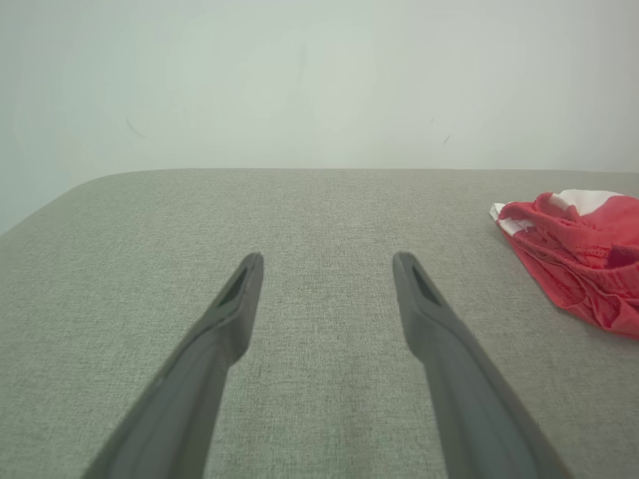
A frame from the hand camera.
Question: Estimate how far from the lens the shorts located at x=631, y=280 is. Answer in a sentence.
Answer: The z-distance from the camera to the shorts located at x=631, y=280 is 0.193 metres.

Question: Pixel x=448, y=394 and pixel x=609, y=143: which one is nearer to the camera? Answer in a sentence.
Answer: In the depth comparison of pixel x=448, y=394 and pixel x=609, y=143, the closer one is pixel x=448, y=394.

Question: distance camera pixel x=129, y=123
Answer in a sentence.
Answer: Pixel x=129, y=123 is at a depth of 0.618 metres.

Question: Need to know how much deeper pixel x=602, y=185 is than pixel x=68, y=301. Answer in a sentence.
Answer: From the viewpoint, pixel x=602, y=185 is farther than pixel x=68, y=301 by approximately 0.181 metres.

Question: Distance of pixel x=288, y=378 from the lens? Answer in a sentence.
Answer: In camera coordinates, pixel x=288, y=378 has a depth of 0.192 metres.

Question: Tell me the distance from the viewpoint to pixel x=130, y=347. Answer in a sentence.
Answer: Seen from the camera, pixel x=130, y=347 lies at a depth of 0.210 metres.

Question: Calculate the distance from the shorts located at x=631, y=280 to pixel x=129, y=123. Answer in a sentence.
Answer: Going straight from the shorts located at x=631, y=280 to pixel x=129, y=123 covers 0.744 metres.

